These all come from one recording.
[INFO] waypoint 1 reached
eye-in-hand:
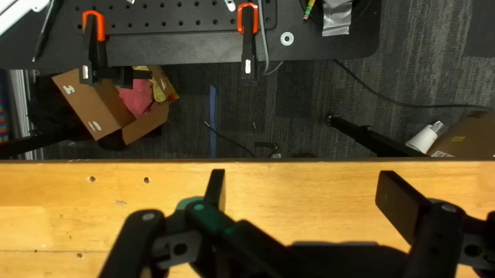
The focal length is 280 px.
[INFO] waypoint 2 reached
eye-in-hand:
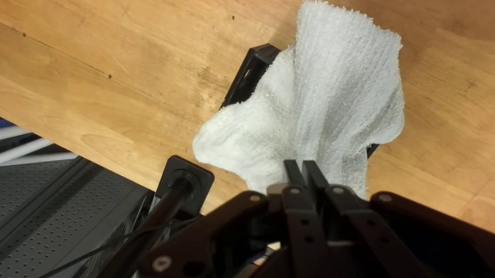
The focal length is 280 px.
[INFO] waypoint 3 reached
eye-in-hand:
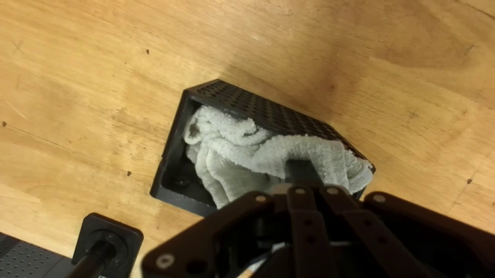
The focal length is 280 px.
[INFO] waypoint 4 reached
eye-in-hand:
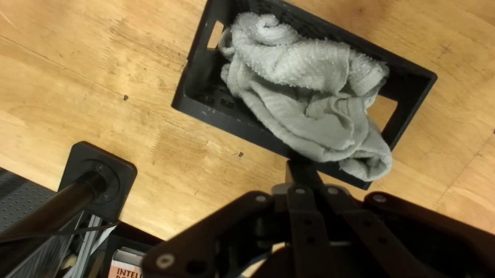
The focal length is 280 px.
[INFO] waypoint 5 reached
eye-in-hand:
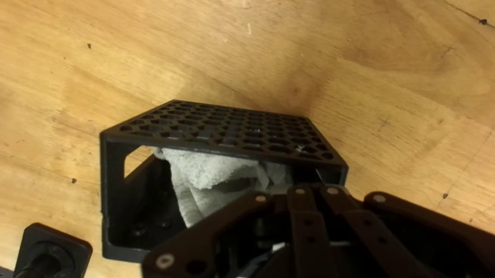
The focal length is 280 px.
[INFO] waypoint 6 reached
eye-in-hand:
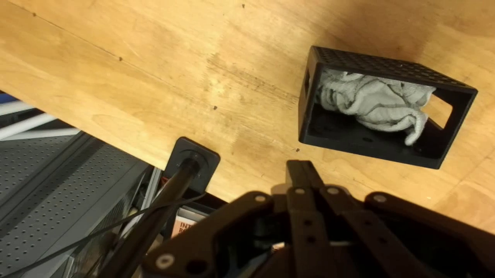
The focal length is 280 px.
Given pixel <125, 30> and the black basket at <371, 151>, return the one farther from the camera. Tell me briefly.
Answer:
I'd go with pixel <125, 30>.
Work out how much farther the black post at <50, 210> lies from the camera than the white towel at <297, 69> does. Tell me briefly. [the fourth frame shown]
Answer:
The black post at <50, 210> is farther by 0.074 meters.
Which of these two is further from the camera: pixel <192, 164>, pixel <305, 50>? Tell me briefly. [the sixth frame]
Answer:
Pixel <192, 164> is the more distant one.
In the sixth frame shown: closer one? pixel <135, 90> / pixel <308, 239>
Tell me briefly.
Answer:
Pixel <308, 239>, I think.
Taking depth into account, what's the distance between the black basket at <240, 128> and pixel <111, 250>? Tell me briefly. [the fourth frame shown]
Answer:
Just about 0.837 meters.
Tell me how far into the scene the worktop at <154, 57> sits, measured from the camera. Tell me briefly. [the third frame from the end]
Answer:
Looks like 0.293 meters.
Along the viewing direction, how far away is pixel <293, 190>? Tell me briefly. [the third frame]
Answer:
Estimated at 0.128 meters.
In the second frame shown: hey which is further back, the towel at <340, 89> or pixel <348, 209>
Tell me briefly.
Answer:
The towel at <340, 89>.
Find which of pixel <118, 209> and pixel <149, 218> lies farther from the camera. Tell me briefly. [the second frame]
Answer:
Pixel <118, 209> is the farther one.
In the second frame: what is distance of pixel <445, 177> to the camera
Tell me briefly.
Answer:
Depth: 0.375 meters.
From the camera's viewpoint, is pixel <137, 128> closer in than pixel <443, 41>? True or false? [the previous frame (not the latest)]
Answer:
true
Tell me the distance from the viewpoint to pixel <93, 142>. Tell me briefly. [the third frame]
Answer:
Looks like 0.333 meters.
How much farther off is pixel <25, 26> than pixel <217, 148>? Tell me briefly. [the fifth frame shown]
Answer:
The gap is 0.106 meters.
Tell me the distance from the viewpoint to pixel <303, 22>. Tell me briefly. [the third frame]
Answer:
The camera is 0.286 meters from pixel <303, 22>.
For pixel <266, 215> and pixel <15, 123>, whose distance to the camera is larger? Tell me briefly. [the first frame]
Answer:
Pixel <15, 123> sits farther back.
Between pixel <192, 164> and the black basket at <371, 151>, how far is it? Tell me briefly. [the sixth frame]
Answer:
Roughly 0.273 meters in a straight line.
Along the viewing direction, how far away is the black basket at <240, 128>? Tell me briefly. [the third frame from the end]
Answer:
About 0.176 meters.
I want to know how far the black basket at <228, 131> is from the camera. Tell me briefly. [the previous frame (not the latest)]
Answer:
Maybe 0.189 meters.
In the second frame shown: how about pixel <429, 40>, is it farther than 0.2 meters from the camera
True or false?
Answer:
true
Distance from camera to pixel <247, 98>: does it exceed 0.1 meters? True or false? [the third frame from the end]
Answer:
true
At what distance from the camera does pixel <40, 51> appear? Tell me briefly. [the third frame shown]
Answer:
Looks like 0.307 meters.
